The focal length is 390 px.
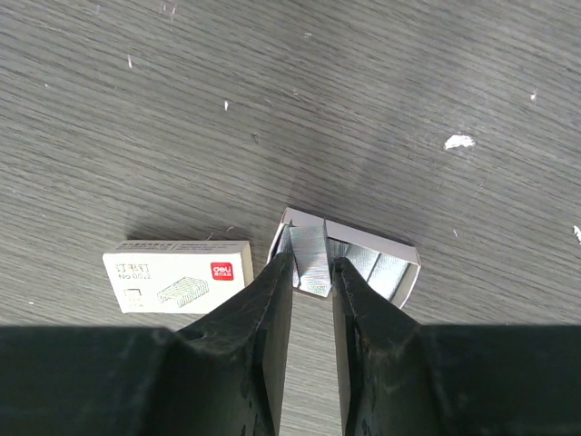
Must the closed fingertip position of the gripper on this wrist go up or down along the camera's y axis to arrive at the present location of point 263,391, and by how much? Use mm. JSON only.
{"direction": "down", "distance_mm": 19}

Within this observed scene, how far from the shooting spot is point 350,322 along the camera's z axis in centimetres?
8.4

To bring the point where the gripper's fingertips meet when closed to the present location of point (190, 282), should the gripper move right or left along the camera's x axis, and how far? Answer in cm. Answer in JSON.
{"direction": "left", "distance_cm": 4.7}

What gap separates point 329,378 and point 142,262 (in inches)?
4.31

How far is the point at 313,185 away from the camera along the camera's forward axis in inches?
5.89

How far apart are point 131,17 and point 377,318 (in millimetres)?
121

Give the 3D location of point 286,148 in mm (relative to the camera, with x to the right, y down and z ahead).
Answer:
(-1, -25, 144)

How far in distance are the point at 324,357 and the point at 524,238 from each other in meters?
0.106

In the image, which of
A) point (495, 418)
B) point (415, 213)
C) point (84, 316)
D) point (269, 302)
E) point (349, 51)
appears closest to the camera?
point (495, 418)

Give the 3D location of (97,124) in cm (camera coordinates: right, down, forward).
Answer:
(-7.1, -3.4, 14.9)

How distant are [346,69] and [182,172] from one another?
0.072 metres

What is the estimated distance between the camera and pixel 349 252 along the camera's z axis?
15.5 centimetres

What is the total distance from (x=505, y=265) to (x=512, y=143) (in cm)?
5.2

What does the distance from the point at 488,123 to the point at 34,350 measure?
13.9 centimetres

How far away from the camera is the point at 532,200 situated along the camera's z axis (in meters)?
0.141

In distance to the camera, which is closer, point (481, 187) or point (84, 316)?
point (481, 187)

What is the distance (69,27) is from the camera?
134mm

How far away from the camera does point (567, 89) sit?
0.401 feet

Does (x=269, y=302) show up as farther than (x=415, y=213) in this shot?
No

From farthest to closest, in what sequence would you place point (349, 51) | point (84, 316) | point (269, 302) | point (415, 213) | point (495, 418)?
point (84, 316), point (415, 213), point (349, 51), point (269, 302), point (495, 418)

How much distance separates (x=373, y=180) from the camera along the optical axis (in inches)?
5.73

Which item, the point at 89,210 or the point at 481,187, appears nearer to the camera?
the point at 481,187

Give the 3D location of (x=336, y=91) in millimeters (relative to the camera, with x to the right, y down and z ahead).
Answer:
(16, -43, 133)

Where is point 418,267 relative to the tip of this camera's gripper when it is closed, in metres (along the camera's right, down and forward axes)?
(0.043, 0.002, 0.005)

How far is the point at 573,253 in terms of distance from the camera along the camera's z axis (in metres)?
0.149

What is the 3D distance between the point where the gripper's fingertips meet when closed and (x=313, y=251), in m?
0.005

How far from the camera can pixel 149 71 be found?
138 mm
